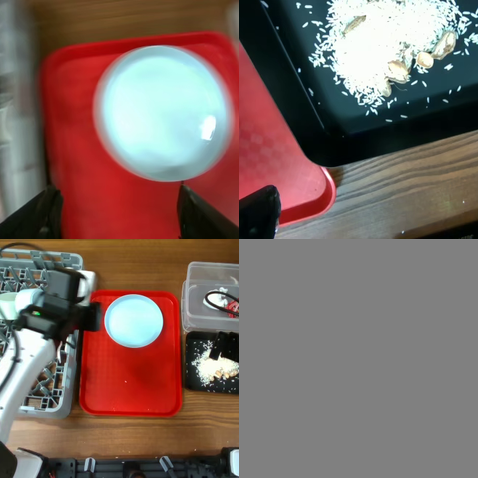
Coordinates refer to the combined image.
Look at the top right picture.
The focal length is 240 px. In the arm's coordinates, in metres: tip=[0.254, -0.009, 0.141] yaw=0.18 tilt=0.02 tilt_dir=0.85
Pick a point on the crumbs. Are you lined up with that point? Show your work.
Crumbs: pixel (379, 40)
Going straight down, the gripper lands at: (390, 87)
Error right in the image ~ -0.009 m
Error up in the image ~ 0.043 m
Image right, in the arm's axes = (cos(yaw), sin(yaw)) = (cos(0.18), sin(0.18)) = (0.984, 0.179)
Image up, in the arm's axes = (-sin(yaw), cos(yaw)) = (-0.179, 0.984)
Move = error right * image right + error up * image up = -0.009 * (0.984, 0.179) + 0.043 * (-0.179, 0.984) = (-0.017, 0.041) m
New position = tip + move = (0.254, -0.009) + (-0.017, 0.041) = (0.237, 0.032) m
Distance to move = sqrt((-0.017)**2 + 0.041**2) = 0.044 m
Lined up (within 0.02 m)? 0.044 >= 0.02, so no
